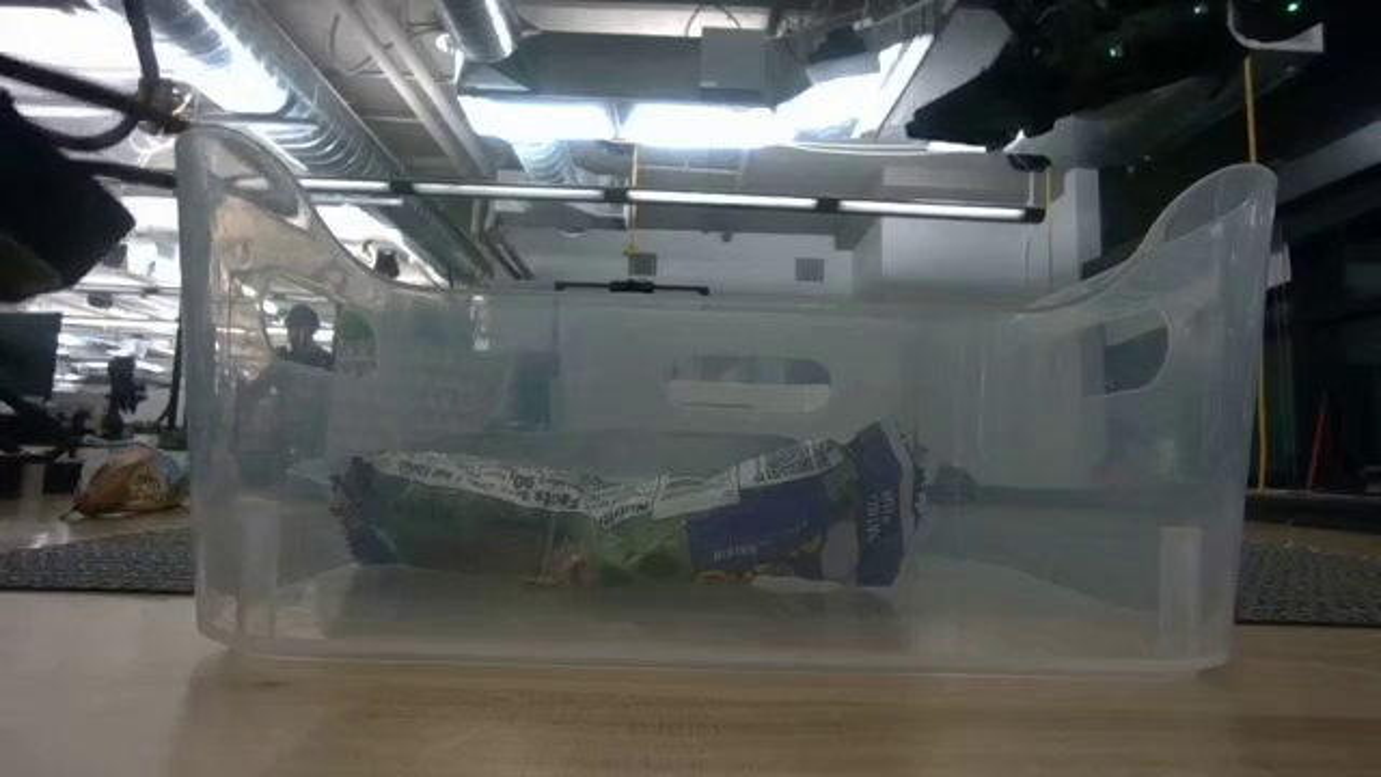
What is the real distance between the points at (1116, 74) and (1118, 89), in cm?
1.0
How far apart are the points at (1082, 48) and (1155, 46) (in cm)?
10.0
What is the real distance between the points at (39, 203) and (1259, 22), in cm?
66.0
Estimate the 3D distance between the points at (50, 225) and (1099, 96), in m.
0.58
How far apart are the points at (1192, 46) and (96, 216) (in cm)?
61.4
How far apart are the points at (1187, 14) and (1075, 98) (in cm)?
13.0
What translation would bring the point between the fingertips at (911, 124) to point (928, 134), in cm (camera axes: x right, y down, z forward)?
1.8, 0.2, 1.6
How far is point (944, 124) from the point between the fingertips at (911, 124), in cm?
3.2
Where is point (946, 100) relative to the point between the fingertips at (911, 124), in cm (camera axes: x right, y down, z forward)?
1.5, -0.6, -3.0
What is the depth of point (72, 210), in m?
0.21
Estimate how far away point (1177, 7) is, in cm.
48.0
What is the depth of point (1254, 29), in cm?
48.2
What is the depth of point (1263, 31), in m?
0.48
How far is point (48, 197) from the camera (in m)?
0.21
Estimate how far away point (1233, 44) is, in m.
0.48
